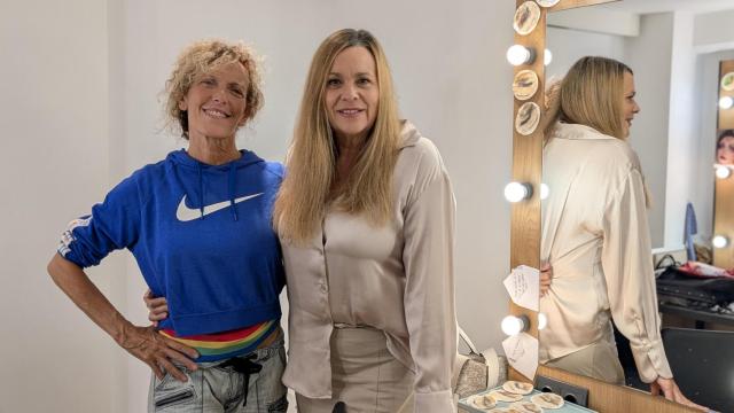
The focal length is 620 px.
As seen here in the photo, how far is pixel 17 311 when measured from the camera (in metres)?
1.91

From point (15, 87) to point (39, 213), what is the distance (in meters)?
0.39

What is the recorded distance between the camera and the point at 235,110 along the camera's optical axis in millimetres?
1489

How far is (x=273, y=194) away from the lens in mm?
1479

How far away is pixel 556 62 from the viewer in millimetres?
1619

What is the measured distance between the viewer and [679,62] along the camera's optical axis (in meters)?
1.39

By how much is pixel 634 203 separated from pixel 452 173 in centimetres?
66

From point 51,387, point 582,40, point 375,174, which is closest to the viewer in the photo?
point 375,174

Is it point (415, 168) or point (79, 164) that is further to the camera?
point (79, 164)

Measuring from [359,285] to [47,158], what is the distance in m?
1.20

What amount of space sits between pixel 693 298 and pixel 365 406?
777 mm

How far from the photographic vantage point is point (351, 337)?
4.50 ft

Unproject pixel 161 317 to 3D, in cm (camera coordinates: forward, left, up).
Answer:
(144, 48, -26)

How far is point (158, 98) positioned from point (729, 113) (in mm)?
1633

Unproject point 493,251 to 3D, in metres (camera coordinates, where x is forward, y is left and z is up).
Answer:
(1.87, -0.38, -0.14)

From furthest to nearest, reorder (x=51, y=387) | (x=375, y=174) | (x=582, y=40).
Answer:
1. (x=51, y=387)
2. (x=582, y=40)
3. (x=375, y=174)

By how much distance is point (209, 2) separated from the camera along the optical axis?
2178 mm

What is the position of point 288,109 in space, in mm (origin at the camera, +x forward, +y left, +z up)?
(2430, 307, 378)

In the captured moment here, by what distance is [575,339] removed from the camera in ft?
5.33

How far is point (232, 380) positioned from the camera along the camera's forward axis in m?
1.41

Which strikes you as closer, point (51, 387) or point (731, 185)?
point (731, 185)

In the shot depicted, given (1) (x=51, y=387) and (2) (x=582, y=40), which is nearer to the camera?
(2) (x=582, y=40)

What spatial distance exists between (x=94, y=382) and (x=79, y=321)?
0.74 feet
